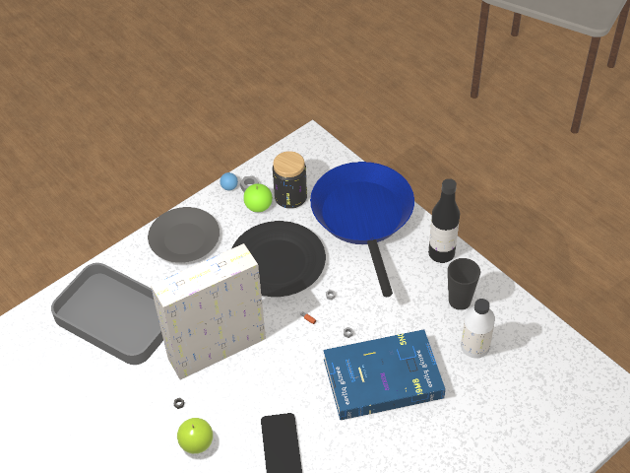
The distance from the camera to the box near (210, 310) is 2.11 meters.
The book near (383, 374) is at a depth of 2.18 meters.
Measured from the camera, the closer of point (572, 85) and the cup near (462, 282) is the cup near (462, 282).
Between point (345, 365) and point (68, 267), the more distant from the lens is point (68, 267).
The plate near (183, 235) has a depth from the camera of 2.46 meters.
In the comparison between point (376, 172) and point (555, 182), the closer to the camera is point (376, 172).
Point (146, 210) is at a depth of 3.55 meters.
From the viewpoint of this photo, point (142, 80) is 3.95 meters away.
